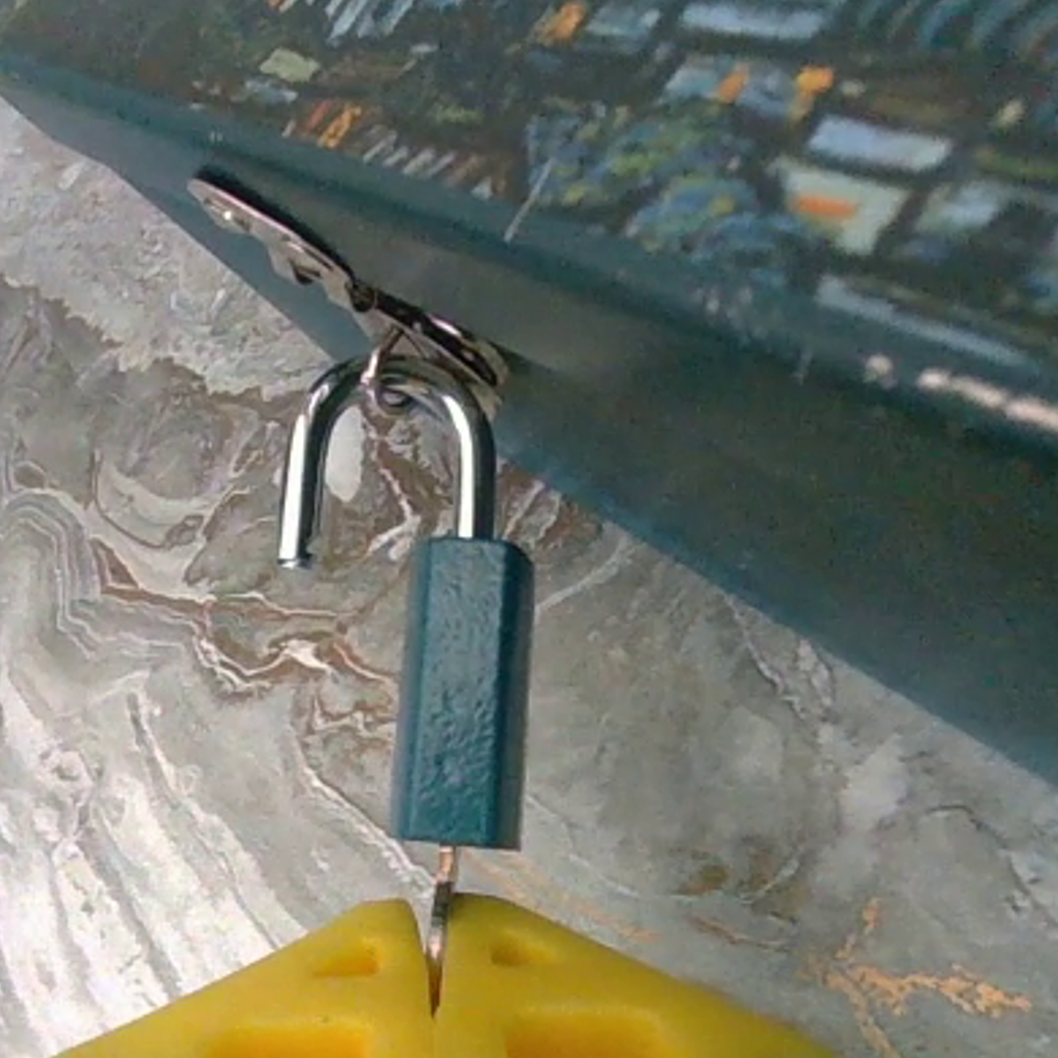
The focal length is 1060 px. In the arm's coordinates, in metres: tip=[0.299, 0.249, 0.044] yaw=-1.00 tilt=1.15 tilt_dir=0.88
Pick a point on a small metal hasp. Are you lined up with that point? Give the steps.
Small metal hasp: at (280, 226)
Spot straight below the gripper: (584, 1013)
Offset right in the image ≈ 0.008 m, ignoring height (the point only appears left of the landing spot because of the viewpoint)
Offset up in the image ≈ 0.055 m
Image right, in the arm's axes = (cos(yaw), sin(yaw)) = (cos(-1.00), sin(-1.00)) = (0.540, -0.841)
Image up, in the arm's axes = (-sin(yaw), cos(yaw)) = (0.841, 0.540)
Move = offset right × image right + offset up × image up = 0.008 × (0.540, -0.841) + 0.055 × (0.841, 0.540) = (0.051, 0.023) m
Target = tip + move = (0.299, 0.249) + (0.051, 0.023) = (0.350, 0.272) m
Length of the move = √(0.051² + 0.023²) = 0.056 m
Lined up (within 0.02 m)? 0.056 ≥ 0.02, so no
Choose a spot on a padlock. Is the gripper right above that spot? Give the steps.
Padlock: at (465, 690)
Spot straight below the gripper: (584, 1013)
Offset right in the image ≈ 0.014 m, ignoring height (the point only appears left of the landing spot because of the viewpoint)
Offset up in the image ≈ 0.016 m
Image right, in the arm's axes = (cos(yaw), sin(yaw)) = (cos(-1.00), sin(-1.00)) = (0.540, -0.841)
Image up, in the arm's axes = (-sin(yaw), cos(yaw)) = (0.841, 0.540)
Move = offset right × image right + offset up × image up = 0.014 × (0.540, -0.841) + 0.016 × (0.841, 0.540) = (0.021, -0.003) m
Target = tip + move = (0.299, 0.249) + (0.021, -0.003) = (0.320, 0.246) m
Length of the move = √(0.021² + (-0.003)²) = 0.021 m
Lined up (within 0.02 m)? 0.021 ≥ 0.02, so no
